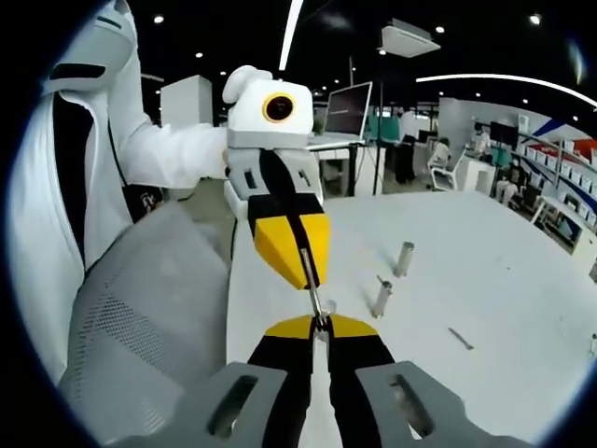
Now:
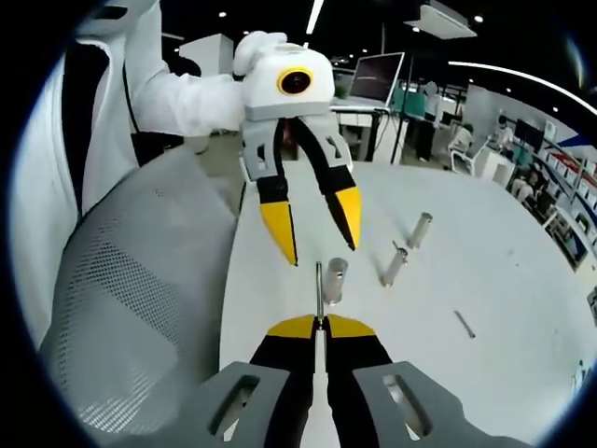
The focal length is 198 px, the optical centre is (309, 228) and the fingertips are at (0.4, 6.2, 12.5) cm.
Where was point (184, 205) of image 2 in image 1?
[176, 255]
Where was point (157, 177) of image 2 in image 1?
[150, 231]
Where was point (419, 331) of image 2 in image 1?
[413, 354]
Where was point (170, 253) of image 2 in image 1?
[169, 302]
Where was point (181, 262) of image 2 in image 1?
[180, 311]
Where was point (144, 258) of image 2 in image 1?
[146, 309]
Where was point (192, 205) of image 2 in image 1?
[184, 255]
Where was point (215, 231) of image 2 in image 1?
[208, 281]
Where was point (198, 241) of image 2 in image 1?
[193, 290]
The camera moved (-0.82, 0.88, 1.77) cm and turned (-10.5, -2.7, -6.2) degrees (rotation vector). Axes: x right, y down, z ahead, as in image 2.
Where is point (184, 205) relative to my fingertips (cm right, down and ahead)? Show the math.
In image 1: (176, 255)
Lens distortion: too large to triangulate
Depth by eye ~ 23.2 cm
Right of the camera ~ -17.3 cm
Down from the camera ~ -3.2 cm
Offset = (right, down, depth) - fingertips = (-17.3, -3.2, 23.2) - (0.4, 6.2, 12.5) = (-17.7, -9.4, 10.7) cm
Would closing now pinch that exact spot? no
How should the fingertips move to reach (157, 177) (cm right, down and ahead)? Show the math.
In image 1: (150, 231)
Lens distortion: too large to triangulate
Depth by eye ~ 19.2 cm
Right of the camera ~ -19.6 cm
Down from the camera ~ -6.6 cm
Offset = (right, down, depth) - fingertips = (-19.6, -6.6, 19.2) - (0.4, 6.2, 12.5) = (-20.0, -12.8, 6.7) cm
Would closing now pinch that exact spot? no
